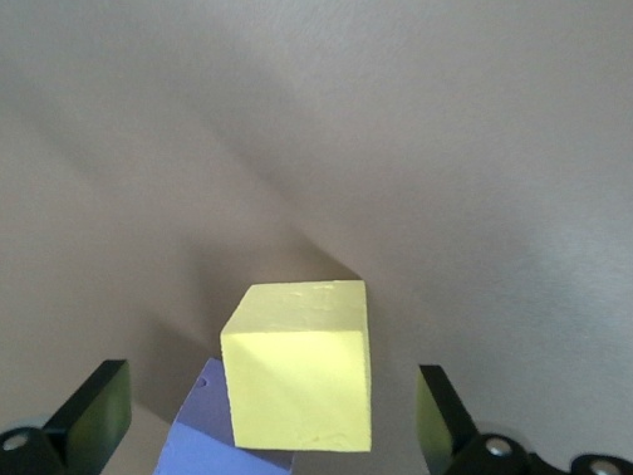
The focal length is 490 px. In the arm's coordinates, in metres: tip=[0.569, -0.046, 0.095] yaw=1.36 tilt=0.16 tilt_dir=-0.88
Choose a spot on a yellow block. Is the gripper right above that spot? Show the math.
Yellow block: pixel (295, 344)
Going straight down, the gripper lands at: (292, 319)
Gap right in the picture ≈ 0.002 m
Gap up in the picture ≈ -0.007 m
Picture right, in the arm's axes = (cos(yaw), sin(yaw)) = (cos(1.36), sin(1.36)) = (0.209, 0.978)
Picture up, in the arm's axes = (-sin(yaw), cos(yaw)) = (-0.978, 0.209)
Move = gap right * picture right + gap up * picture up = 0.002 * (0.209, 0.978) + (-0.007) * (-0.978, 0.209) = (0.007, 0.000) m
Target = tip + move = (0.569, -0.046) + (0.007, 0.000) = (0.576, -0.046) m
Length of the move = sqrt(0.007^2 + 0.000^2) = 0.007 m
Lined up (within 0.02 m)? 0.007 < 0.02, so yes
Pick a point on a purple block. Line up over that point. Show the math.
Purple block: pixel (201, 466)
Going straight down, the gripper lands at: (292, 319)
Gap right in the picture ≈ -0.044 m
Gap up in the picture ≈ -0.073 m
Picture right, in the arm's axes = (cos(yaw), sin(yaw)) = (cos(1.36), sin(1.36)) = (0.209, 0.978)
Picture up, in the arm's axes = (-sin(yaw), cos(yaw)) = (-0.978, 0.209)
Move = gap right * picture right + gap up * picture up = -0.044 * (0.209, 0.978) + (-0.073) * (-0.978, 0.209) = (0.062, -0.058) m
Target = tip + move = (0.569, -0.046) + (0.062, -0.058) = (0.631, -0.104) m
Length of the move = sqrt(0.062^2 + (-0.058)^2) = 0.085 m
Lined up to begin with (within 0.02 m)? 0.085 >= 0.02, so no
